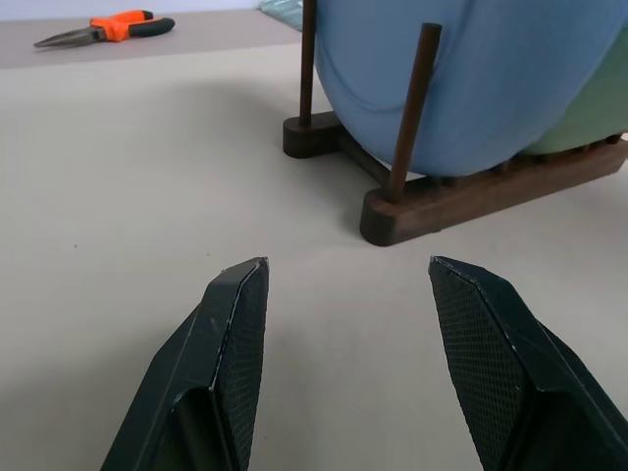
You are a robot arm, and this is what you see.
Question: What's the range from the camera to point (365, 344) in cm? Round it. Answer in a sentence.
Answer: It's roughly 14 cm from the lens.

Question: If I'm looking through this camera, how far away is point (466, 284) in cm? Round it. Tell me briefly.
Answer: About 8 cm from the camera.

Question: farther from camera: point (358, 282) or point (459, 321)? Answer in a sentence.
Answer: The more distant is point (358, 282).

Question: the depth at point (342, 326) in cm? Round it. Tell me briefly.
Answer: About 15 cm from the camera.

